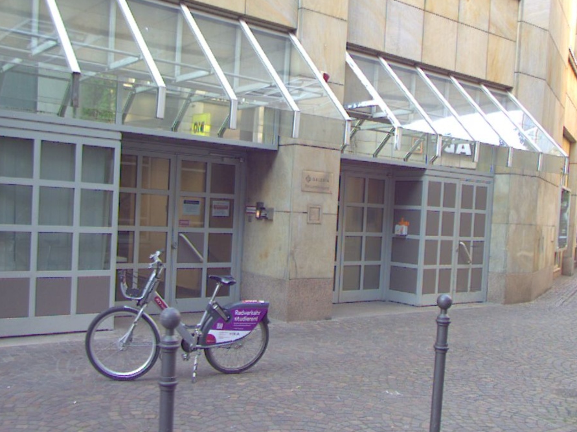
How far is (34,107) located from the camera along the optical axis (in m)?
6.90

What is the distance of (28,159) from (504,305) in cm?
823

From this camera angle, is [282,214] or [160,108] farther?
[282,214]

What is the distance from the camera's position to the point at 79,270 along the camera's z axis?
7239 millimetres

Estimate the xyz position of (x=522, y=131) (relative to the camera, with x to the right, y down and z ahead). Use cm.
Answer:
(418, -145, 1180)

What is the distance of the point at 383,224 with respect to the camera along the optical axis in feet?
38.4

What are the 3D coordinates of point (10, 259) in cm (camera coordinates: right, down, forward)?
(-308, 46, 688)

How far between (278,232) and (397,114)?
10.2 ft

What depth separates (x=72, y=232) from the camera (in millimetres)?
7219

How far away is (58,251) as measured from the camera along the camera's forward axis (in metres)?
7.27

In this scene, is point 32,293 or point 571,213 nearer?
point 32,293

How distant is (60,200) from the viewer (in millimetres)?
7212

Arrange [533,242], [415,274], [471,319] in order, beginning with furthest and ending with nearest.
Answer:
1. [533,242]
2. [415,274]
3. [471,319]

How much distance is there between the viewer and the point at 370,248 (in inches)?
466

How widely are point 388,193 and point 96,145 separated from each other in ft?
19.2

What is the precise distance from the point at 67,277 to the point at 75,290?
19cm

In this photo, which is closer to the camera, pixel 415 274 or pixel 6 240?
pixel 6 240

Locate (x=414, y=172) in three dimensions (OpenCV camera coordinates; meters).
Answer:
(2.17, -0.71, 11.26)

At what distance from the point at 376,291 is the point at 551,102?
6.27 metres

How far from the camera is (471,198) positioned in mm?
12059

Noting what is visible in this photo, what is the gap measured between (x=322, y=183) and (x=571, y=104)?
13.0 metres

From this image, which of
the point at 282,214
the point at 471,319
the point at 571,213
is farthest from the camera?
the point at 571,213

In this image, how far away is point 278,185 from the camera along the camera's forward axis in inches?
351
